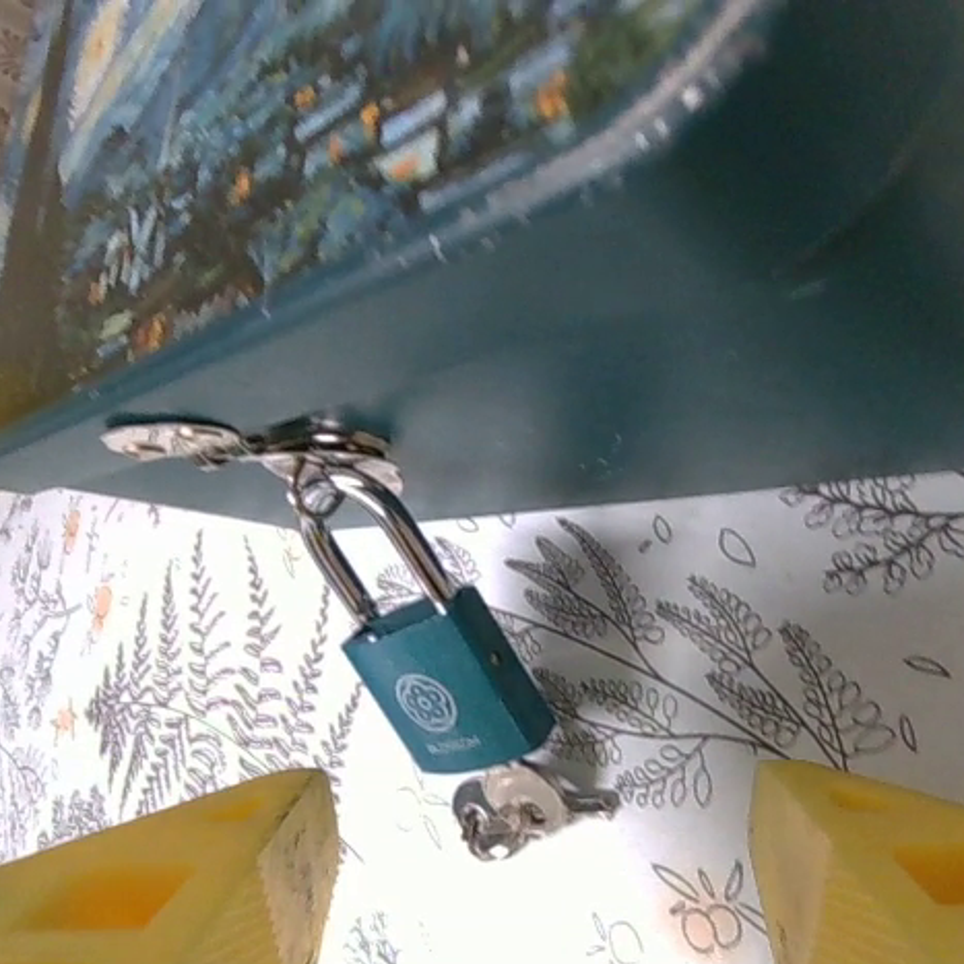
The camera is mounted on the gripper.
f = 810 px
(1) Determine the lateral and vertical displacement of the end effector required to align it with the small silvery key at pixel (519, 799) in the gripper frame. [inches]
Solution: Move the gripper 0.1 inches to the left and 0.9 inches down.
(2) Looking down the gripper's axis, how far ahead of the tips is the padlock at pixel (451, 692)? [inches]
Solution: About 0.8 inches.
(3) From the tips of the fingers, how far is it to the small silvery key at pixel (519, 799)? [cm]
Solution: 3.3 centimeters away.
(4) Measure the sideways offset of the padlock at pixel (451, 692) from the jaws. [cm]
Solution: Best guess: 1.3 centimeters to the left.
